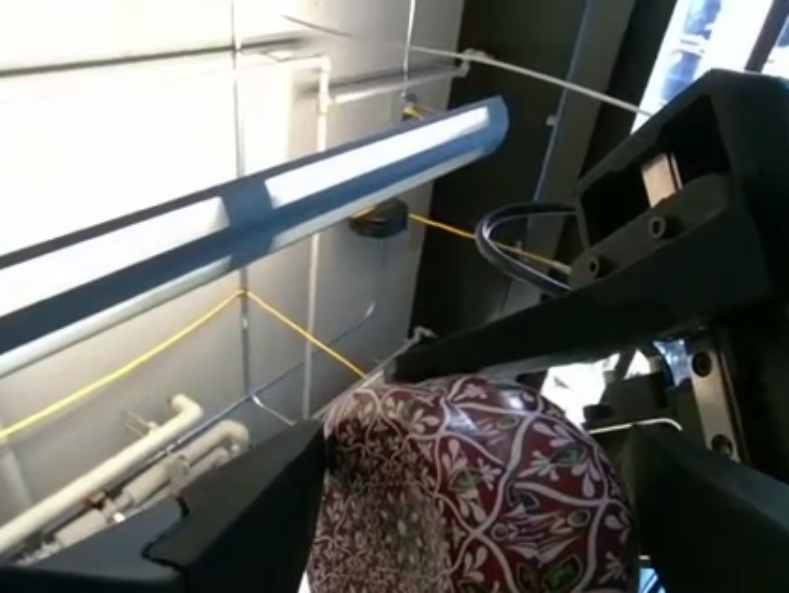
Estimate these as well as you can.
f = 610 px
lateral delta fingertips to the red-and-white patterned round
0.2 cm left

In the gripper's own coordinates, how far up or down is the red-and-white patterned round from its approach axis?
0.5 cm down

